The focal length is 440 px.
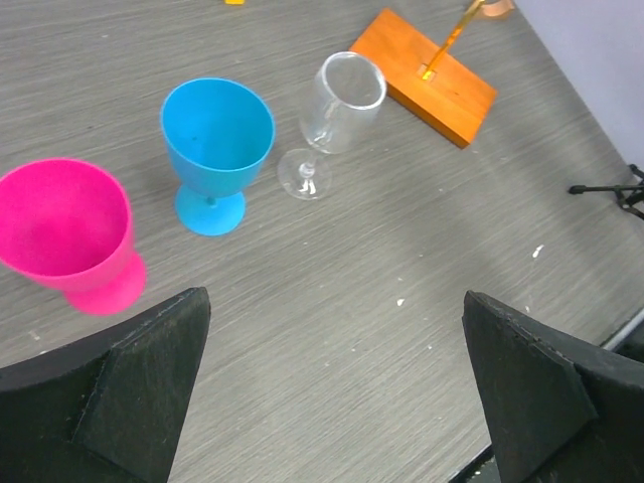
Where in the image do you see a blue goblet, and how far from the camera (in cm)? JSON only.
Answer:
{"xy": [215, 141], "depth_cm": 41.2}

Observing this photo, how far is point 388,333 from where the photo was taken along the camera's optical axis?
0.495 m

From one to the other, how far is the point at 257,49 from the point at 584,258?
1.793 feet

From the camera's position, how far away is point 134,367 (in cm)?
9.7

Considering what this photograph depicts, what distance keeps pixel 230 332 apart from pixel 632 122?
2.378 ft

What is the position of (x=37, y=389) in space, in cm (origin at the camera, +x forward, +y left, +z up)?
(6.7, 4.3, -2.3)

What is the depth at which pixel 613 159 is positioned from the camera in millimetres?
706

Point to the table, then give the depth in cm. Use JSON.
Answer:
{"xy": [368, 302], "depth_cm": 50.1}

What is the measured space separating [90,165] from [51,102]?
0.795 feet

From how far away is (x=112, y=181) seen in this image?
30.3cm

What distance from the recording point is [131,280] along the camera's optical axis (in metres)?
0.438

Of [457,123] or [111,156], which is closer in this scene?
[111,156]

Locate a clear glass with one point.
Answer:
(338, 101)

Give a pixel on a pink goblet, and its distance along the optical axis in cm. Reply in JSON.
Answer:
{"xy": [61, 226], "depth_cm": 35.9}

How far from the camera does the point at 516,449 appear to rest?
0.101 m

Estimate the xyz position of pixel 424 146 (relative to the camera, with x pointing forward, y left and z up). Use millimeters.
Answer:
(599, -143, 132)

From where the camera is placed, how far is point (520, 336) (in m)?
0.098

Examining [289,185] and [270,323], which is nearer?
[270,323]

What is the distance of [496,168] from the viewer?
2.047 feet

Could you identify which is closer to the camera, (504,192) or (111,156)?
(111,156)

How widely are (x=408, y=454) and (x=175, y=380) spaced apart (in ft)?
1.332
